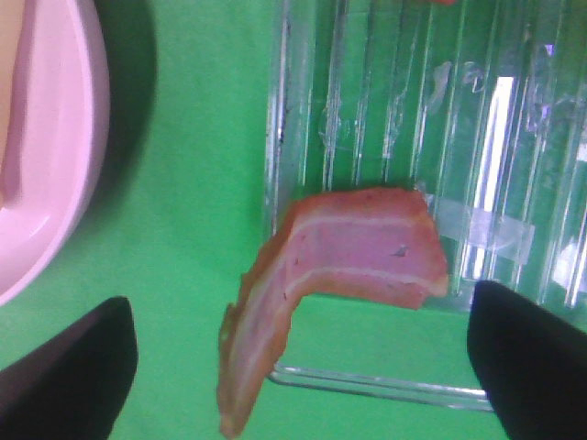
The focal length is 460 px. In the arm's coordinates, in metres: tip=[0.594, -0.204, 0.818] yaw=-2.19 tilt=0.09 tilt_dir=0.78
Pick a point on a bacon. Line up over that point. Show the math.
Bacon: pixel (357, 257)
Going straight down, the gripper lands at: (303, 240)
Gap right in the picture ≈ 0.021 m
Gap up in the picture ≈ -0.012 m
Picture right, in the arm's axes = (cos(yaw), sin(yaw)) = (cos(-2.19), sin(-2.19)) = (-0.580, -0.814)
Picture up, in the arm's axes = (-sin(yaw), cos(yaw)) = (0.814, -0.580)
Move = gap right × picture right + gap up × picture up = 0.021 × (-0.580, -0.814) + (-0.012) × (0.814, -0.580) = (-0.022, -0.010) m
New position = tip + move = (0.594, -0.204) + (-0.022, -0.010) = (0.572, -0.214) m
Length of the move = √((-0.022)² + (-0.010)²) = 0.024 m
Lined up to begin with (within 0.02 m)? 0.024 ≥ 0.02, so no
